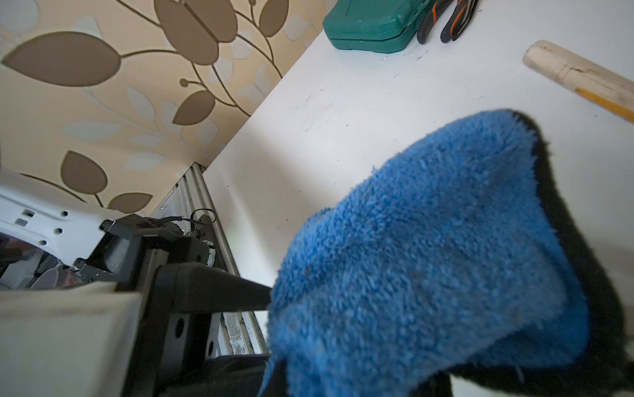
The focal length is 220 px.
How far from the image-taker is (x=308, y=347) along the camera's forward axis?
63 millimetres

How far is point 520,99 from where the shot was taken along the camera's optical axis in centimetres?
24.5

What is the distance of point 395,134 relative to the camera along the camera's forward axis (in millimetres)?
309

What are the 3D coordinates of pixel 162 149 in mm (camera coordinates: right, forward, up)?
(-404, 562, 105)

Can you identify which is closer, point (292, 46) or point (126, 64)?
point (126, 64)

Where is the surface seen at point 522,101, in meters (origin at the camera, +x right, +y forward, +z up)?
(0.220, 0.244, 0.095)

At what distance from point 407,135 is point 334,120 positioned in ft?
0.445

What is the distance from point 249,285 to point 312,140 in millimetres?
300

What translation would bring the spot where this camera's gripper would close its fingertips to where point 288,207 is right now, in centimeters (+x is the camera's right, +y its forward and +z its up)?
(-5.4, 26.1, 3.1)

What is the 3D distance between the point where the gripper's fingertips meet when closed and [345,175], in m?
0.243

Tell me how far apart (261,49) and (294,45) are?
3.66 inches

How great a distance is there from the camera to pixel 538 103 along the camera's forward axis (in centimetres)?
23.5

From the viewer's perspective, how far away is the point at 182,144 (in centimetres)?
57.8

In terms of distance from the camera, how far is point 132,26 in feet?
1.419

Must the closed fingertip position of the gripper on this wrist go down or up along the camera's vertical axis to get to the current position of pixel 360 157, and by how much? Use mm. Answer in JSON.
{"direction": "up", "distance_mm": 100}

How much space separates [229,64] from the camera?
1.797 ft

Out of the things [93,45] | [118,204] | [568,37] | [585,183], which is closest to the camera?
[585,183]

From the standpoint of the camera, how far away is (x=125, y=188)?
0.563 meters

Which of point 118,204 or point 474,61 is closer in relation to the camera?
point 474,61

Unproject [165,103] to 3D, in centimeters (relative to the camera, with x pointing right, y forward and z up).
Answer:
(-36.7, 52.0, 19.9)

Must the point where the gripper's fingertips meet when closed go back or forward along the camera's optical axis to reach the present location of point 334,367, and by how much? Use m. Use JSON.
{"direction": "back", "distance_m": 0.035}

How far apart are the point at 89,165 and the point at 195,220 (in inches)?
11.65

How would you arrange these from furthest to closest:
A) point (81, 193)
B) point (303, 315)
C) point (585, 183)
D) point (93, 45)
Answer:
point (81, 193), point (93, 45), point (585, 183), point (303, 315)

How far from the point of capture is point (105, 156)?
51.1 centimetres

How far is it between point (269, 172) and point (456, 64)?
1.089 ft

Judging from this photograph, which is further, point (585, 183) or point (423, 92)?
point (423, 92)

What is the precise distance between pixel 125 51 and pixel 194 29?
0.141m
